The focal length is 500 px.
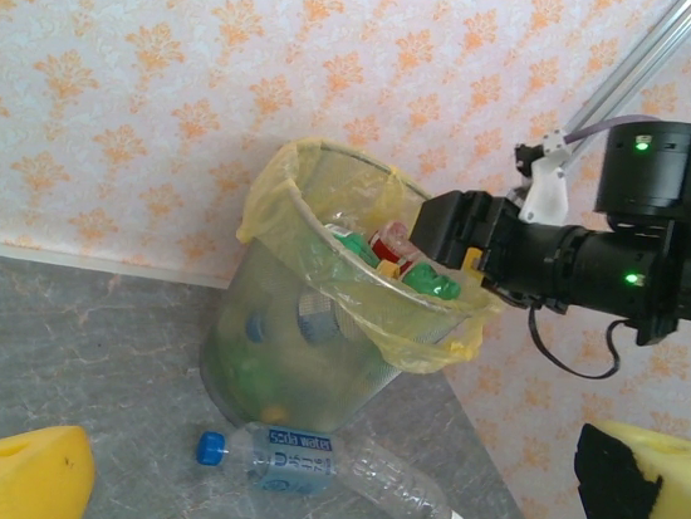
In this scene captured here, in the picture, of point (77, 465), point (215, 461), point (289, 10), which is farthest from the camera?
point (289, 10)

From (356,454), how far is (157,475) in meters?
0.215

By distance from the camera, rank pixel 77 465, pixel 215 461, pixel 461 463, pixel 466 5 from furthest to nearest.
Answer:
1. pixel 461 463
2. pixel 466 5
3. pixel 215 461
4. pixel 77 465

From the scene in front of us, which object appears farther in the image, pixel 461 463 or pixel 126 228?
pixel 461 463

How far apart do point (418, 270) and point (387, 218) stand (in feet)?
0.389

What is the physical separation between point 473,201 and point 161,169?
40.3 centimetres

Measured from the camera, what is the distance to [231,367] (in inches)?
21.53

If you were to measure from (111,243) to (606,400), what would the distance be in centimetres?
73.5

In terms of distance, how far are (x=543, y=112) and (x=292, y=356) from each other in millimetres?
565

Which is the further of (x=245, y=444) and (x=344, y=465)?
(x=344, y=465)

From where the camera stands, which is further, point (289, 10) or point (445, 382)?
point (445, 382)

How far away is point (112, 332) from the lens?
567 millimetres

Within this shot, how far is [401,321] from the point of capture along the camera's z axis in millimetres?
435

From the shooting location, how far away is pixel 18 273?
55.7cm

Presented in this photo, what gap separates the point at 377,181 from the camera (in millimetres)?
629

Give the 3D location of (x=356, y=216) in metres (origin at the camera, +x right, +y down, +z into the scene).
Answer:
(0.013, -0.055, 0.643)

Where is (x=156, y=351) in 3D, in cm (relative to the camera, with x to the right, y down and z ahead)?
(-22.8, 11.0, 58.3)

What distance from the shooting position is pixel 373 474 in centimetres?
55.7

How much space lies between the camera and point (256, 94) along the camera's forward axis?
594 millimetres

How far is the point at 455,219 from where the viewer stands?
0.399 meters

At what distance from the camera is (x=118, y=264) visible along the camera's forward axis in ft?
2.158

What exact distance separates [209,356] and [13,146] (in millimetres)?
320

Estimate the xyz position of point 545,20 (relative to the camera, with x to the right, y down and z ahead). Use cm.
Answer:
(26.6, -31.8, 66.9)
